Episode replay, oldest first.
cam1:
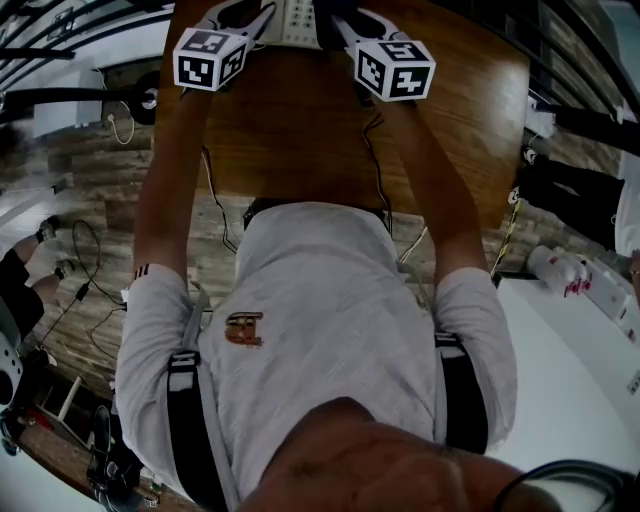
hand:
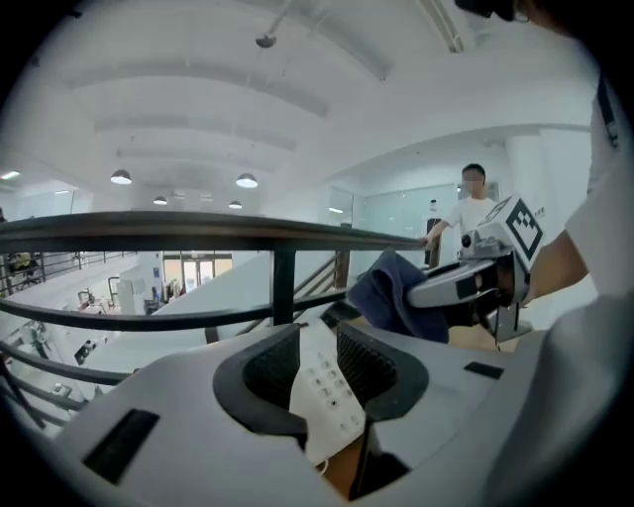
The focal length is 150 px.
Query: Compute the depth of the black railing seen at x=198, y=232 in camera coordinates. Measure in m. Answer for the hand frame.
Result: 0.22 meters
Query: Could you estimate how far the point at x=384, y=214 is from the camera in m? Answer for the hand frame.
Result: 4.83 meters
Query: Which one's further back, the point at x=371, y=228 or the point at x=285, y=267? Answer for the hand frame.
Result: the point at x=371, y=228
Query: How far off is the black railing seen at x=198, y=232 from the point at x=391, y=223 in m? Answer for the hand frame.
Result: 5.23 meters
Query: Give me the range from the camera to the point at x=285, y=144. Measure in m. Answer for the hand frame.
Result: 4.45 meters
